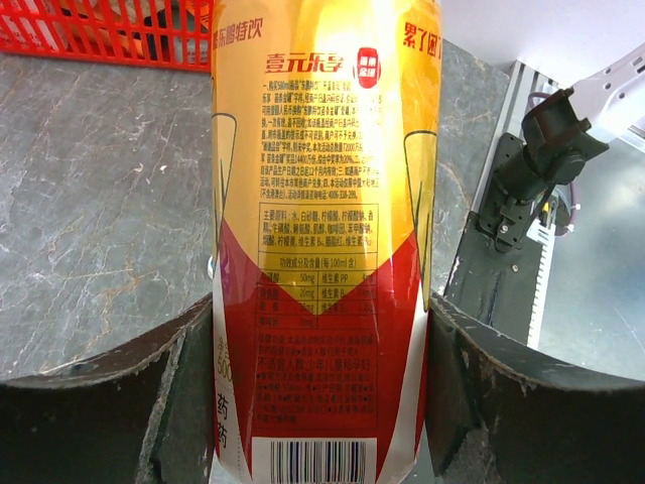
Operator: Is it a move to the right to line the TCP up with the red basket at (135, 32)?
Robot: nope
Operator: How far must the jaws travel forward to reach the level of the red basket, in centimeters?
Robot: 39.0
